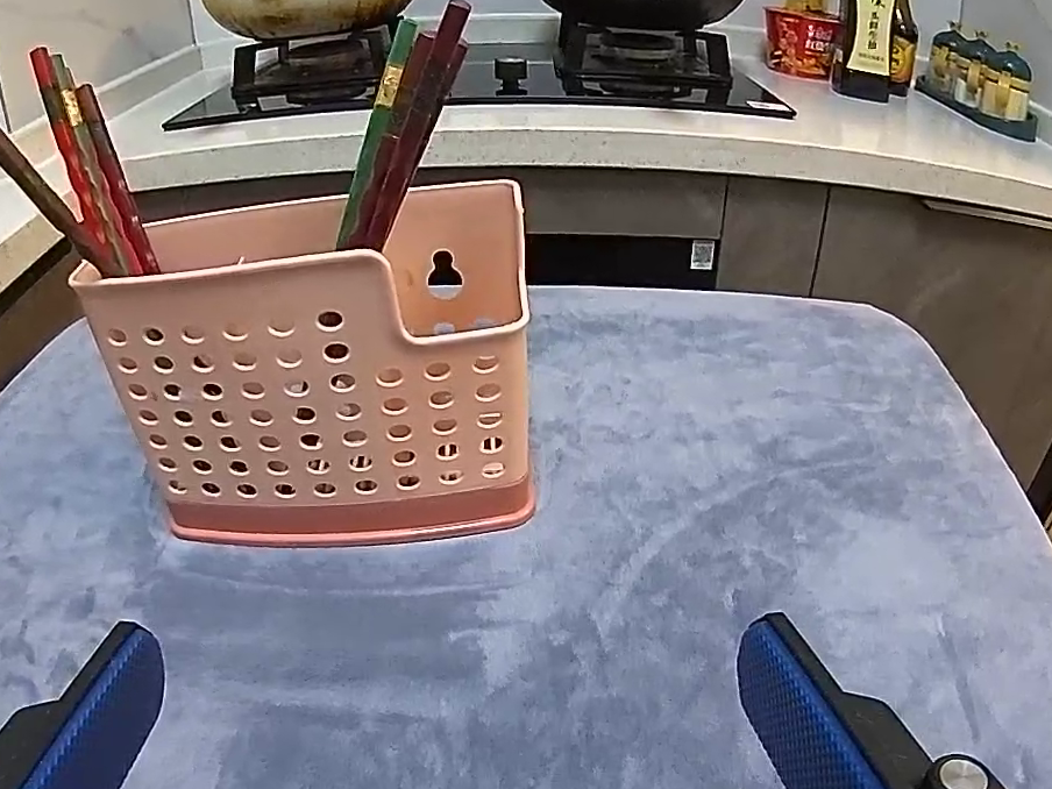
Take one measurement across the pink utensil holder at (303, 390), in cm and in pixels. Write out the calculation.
True span ≈ 15.8 cm
Edge pixels: (291, 201), (326, 544)
Apparent span = √((326 - 291)² + (544 - 201)²) = 345 px
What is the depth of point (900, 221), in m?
0.675
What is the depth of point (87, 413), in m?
0.440
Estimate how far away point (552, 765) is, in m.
0.239
